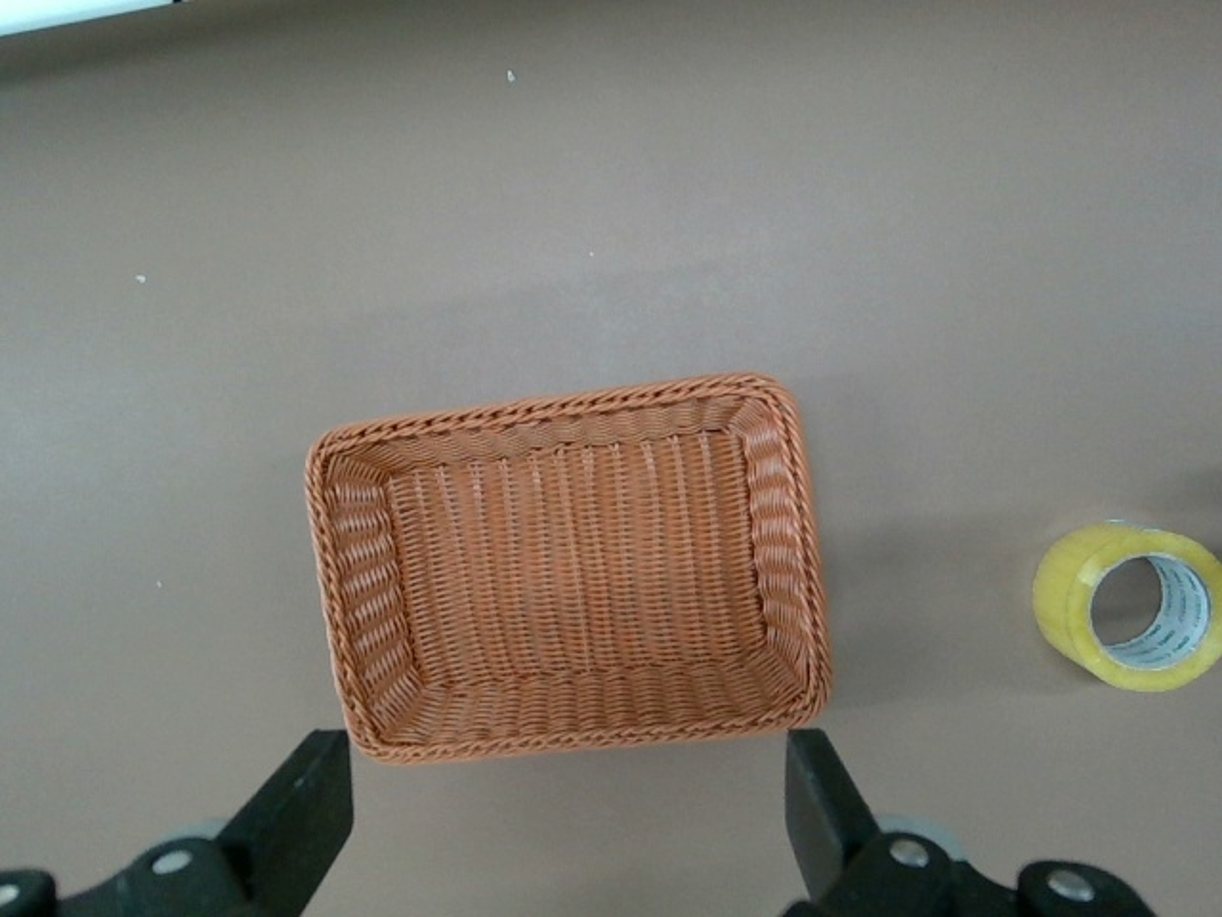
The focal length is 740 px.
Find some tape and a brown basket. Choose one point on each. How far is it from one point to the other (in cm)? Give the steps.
Tape: at (1177, 648), depth ≈ 51.3 cm
Brown basket: at (579, 572), depth ≈ 55.3 cm
Difference across the image ≈ 42.3 cm
Depth difference = 55.3 - 51.3 = 4.0 cm
Total distance = √(difference across the image² + depth difference²) = √(42.3² + 4.0²) = 42.5 cm
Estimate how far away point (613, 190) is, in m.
0.536
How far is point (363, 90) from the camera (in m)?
0.542
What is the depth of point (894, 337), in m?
0.531
